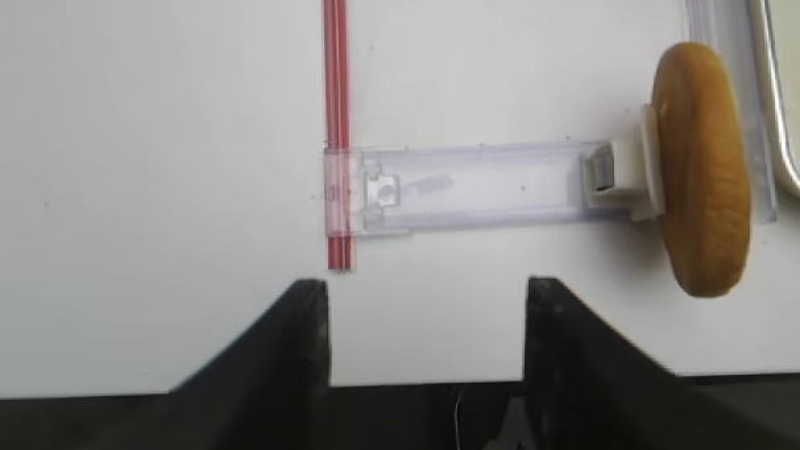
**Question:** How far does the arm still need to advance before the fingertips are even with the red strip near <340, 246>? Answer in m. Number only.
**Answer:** 0.150

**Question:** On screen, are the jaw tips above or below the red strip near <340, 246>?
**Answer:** below

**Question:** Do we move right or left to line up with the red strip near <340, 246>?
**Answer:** left

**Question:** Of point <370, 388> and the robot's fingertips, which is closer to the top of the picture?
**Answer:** the robot's fingertips

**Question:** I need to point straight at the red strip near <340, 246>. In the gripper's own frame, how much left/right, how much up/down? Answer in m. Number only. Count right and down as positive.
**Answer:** [-0.036, 0.062]

